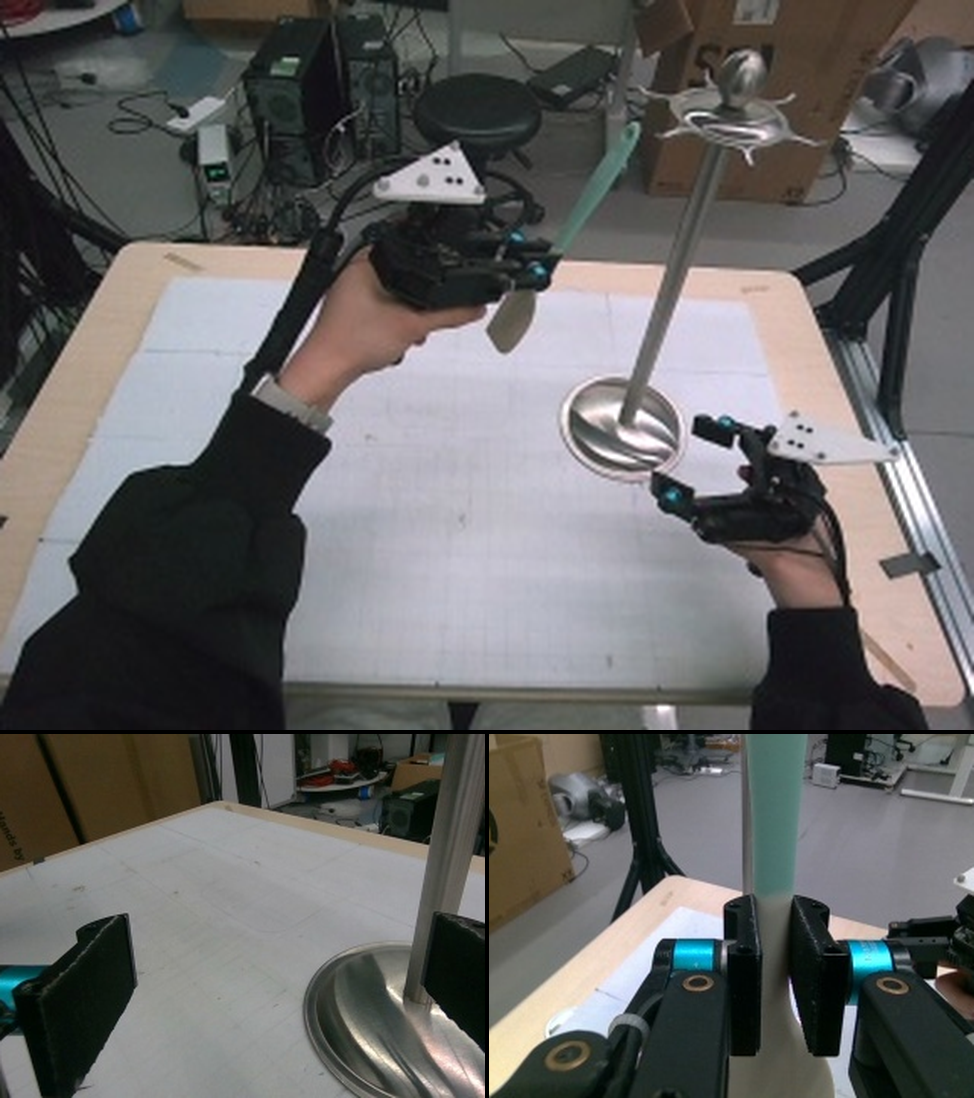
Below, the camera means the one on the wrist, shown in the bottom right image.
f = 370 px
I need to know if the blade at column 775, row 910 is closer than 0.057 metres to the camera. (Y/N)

N

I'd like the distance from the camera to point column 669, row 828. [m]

approx. 2.36 metres

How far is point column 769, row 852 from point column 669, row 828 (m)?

approx. 2.37 metres

